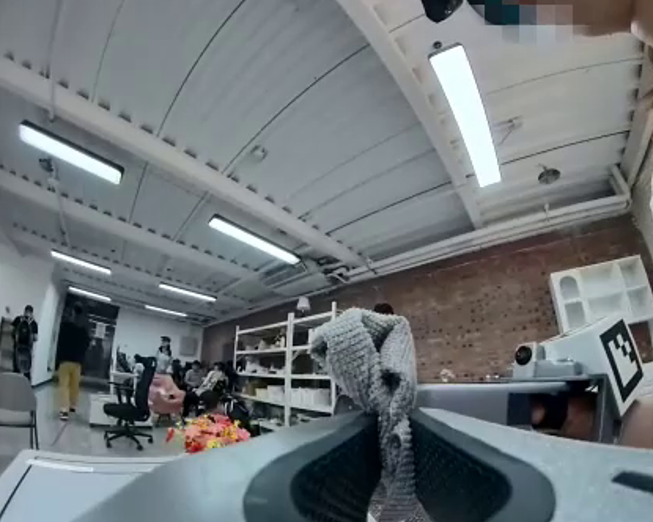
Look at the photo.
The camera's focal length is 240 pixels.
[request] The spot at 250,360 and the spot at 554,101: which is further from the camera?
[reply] spot at 250,360
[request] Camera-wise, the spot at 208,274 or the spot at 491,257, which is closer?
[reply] spot at 491,257
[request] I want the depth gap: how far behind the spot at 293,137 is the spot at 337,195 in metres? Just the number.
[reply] 0.64
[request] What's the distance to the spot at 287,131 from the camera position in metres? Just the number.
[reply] 2.02
